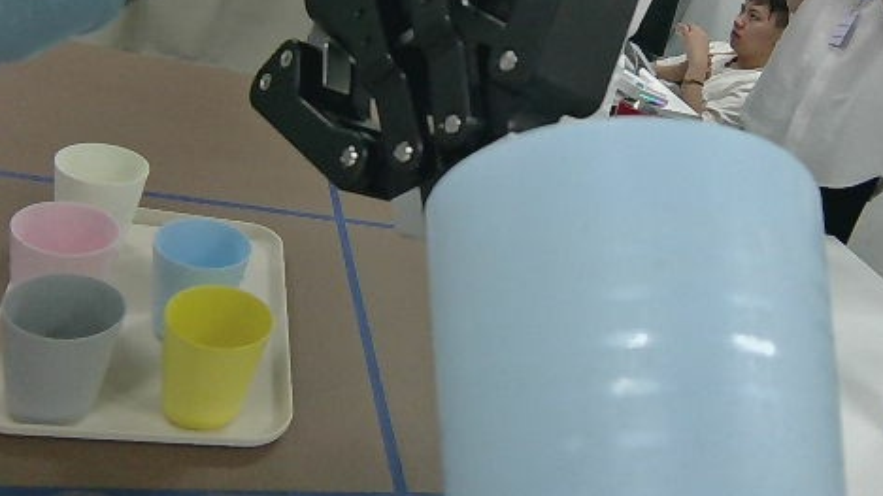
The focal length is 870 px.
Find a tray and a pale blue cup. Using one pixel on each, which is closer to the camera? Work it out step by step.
Tray: at (127, 413), depth ≈ 62.7 cm
Pale blue cup: at (199, 249), depth ≈ 72.6 cm
Depths: 62.7 < 72.6
Closer to the camera: tray
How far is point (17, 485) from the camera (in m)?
0.547
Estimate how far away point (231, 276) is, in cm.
69.3
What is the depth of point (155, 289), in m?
0.695
